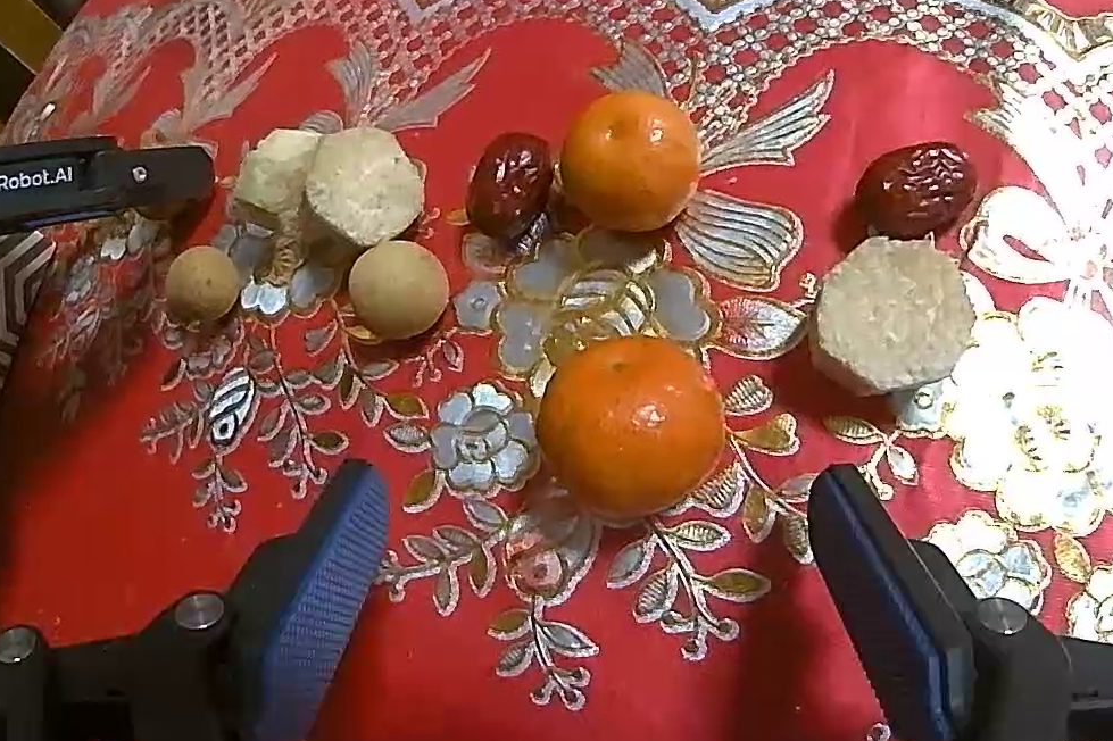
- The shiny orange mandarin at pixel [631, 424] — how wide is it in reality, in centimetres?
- Around 3.4 centimetres.
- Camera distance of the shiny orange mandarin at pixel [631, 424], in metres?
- Around 0.119 metres.
